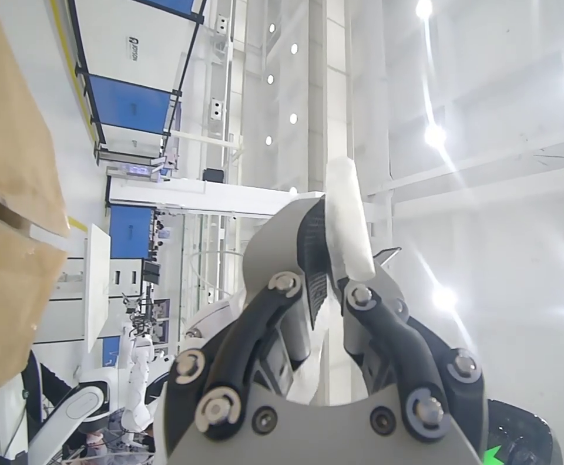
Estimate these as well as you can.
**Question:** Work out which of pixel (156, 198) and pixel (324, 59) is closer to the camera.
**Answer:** pixel (156, 198)

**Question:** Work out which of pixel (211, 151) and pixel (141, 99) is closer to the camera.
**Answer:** pixel (141, 99)

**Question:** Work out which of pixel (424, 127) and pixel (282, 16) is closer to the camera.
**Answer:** pixel (424, 127)

